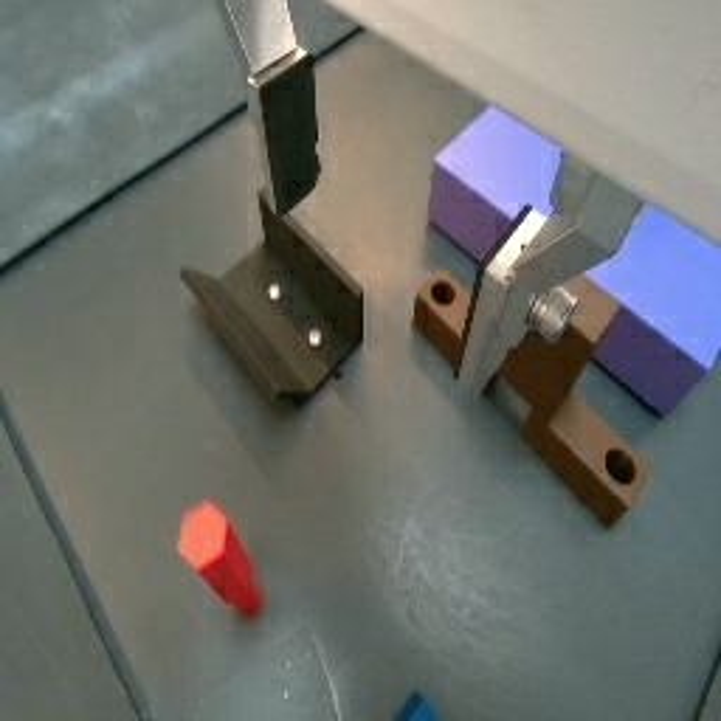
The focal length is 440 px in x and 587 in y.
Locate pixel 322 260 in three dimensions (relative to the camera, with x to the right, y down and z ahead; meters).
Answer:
(-0.023, -0.056, 0.332)

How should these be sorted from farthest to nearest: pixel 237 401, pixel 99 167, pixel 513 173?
pixel 99 167, pixel 513 173, pixel 237 401

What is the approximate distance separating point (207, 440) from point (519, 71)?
0.977 feet

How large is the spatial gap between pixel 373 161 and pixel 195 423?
0.879ft

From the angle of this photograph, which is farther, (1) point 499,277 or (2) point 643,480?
(2) point 643,480

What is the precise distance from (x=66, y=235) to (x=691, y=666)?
0.544m

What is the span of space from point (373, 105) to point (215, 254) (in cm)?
22.9

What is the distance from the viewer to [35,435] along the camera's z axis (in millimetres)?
323

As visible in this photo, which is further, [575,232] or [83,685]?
[83,685]

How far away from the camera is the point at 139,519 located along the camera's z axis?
0.297 metres

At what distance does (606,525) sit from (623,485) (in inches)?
1.17

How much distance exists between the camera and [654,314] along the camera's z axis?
0.302 meters

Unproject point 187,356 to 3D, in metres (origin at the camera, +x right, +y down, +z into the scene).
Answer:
(-0.133, -0.002, 0.354)

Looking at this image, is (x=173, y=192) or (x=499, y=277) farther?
(x=173, y=192)

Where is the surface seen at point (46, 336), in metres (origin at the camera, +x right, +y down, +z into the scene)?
(-0.254, -0.015, 0.361)

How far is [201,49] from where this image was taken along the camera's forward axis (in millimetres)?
466

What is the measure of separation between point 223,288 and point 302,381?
0.098 metres

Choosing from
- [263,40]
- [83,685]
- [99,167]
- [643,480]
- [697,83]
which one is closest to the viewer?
[697,83]

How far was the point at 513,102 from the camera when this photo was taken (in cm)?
7.1

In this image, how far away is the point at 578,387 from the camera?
0.341 metres

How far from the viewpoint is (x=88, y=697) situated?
238 mm

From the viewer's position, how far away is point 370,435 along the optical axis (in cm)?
32.4

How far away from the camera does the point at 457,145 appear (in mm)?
381
